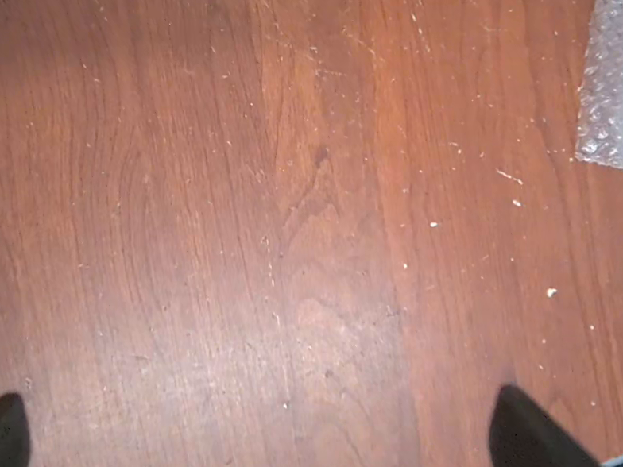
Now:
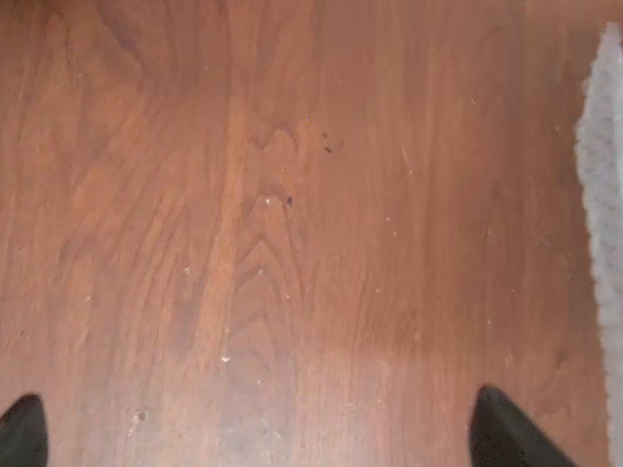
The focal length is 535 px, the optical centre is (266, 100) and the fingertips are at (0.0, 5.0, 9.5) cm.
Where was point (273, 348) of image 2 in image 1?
out of view
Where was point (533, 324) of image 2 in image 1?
[282, 132]
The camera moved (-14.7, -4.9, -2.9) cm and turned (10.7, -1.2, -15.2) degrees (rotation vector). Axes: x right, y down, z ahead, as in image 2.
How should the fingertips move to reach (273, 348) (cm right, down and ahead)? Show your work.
In image 1: out of view, so can't triangulate
Depth by eye ≈ 26.4 cm
Right of the camera ≈ 0.3 cm
Down from the camera ≈ 11.5 cm
From the fingertips = (right, down, depth) - fingertips = (0.3, 11.5, 26.4) - (0.0, 5.0, 9.5) = (0.3, 6.5, 16.9) cm
Between the fingers? no
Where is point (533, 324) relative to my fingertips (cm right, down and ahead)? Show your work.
In image 1: (282, 132)
Lens distortion: small
Corrected for the turn = (282, 132) rotated by (-10.7, 1.2, 15.2) degrees = (271, 238)
Parallax in x = 271 - 533 = -262 px
Pixels from centre = 271 - 266 = 5 px
Depth = (focal length · move right - pixels from centre · move ahead) / parallax = (535 · (-14.7) - 5 · (-2.9)) / (-262) = (-7864.5 - (-14.5)) / (-262) = -7850 / (-262) = 30.0 cm
Right of the camera ≈ 15.0 cm
Down from the camera ≈ 11.8 cm
From the fingertips = (right, down, depth) - fingertips = (15.0, 11.8, 30.0) - (0.0, 5.0, 9.5) = (15.0, 6.8, 20.5) cm
Between the fingers? no
